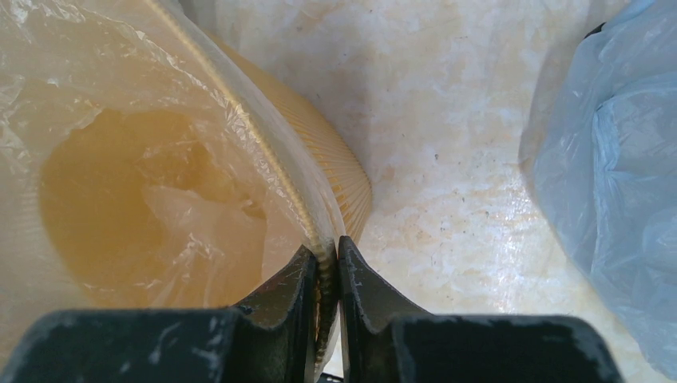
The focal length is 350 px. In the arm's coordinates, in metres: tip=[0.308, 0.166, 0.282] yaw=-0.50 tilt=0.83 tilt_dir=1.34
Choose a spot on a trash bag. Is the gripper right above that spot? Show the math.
Trash bag: pixel (605, 167)
Going straight down, the gripper lands at: (397, 195)
Gap right in the picture ≈ 0.193 m
Gap up in the picture ≈ 0.035 m
Picture right, in the arm's axes = (cos(yaw), sin(yaw)) = (cos(-0.50), sin(-0.50)) = (0.878, -0.479)
Picture up, in the arm's axes = (-sin(yaw), cos(yaw)) = (0.479, 0.878)
Move = gap right × picture right + gap up × picture up = 0.193 × (0.878, -0.479) + 0.035 × (0.479, 0.878) = (0.186, -0.062) m
Target = tip + move = (0.308, 0.166) + (0.186, -0.062) = (0.494, 0.104) m
Distance to move = √(0.186² + (-0.062)²) = 0.196 m
Lined up (within 0.02 m)? 0.196 ≥ 0.02, so no
